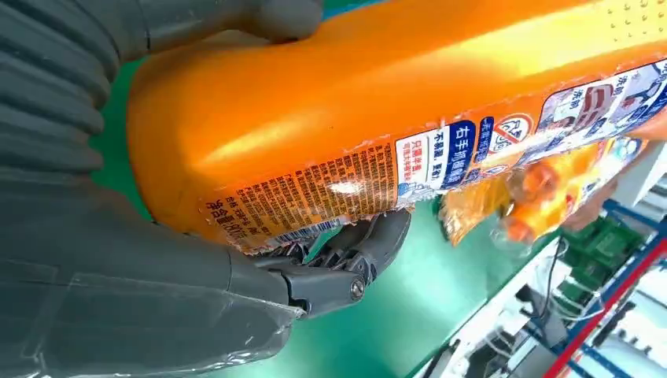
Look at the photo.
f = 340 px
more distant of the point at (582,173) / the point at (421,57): The point at (582,173).
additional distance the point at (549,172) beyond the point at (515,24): 30.6 cm.
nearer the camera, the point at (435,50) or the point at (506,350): The point at (435,50).
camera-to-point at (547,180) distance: 40.6 cm.
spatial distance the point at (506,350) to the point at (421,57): 104.6 cm.
